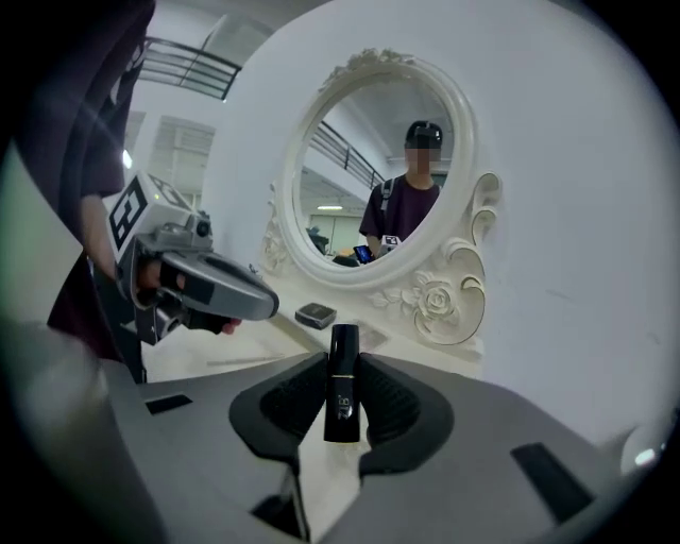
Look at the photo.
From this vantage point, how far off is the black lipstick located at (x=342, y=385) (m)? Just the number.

0.097

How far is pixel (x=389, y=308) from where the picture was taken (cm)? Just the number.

31.8

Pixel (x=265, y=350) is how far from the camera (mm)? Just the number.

322

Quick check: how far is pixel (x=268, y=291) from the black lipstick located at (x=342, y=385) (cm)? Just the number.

9.9

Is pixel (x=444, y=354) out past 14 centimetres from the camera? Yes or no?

Yes.

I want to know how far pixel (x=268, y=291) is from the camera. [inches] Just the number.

5.4

